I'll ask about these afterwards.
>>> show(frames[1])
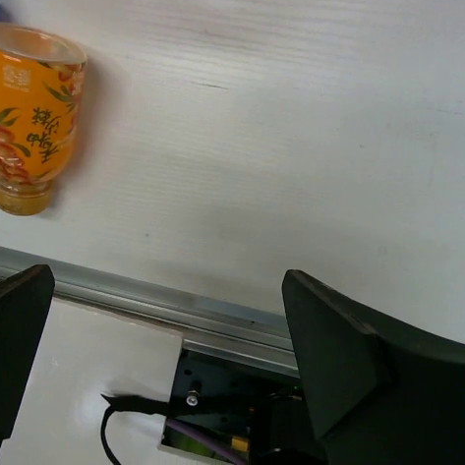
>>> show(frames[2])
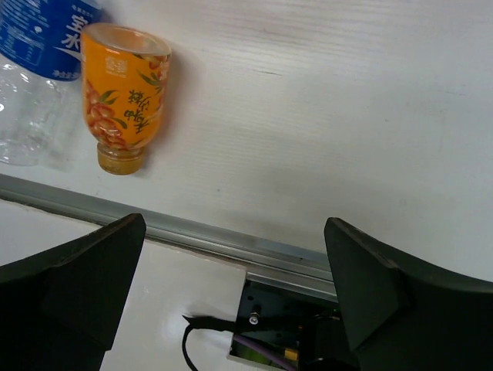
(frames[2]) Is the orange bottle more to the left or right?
left
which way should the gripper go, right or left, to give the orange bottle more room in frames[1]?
right
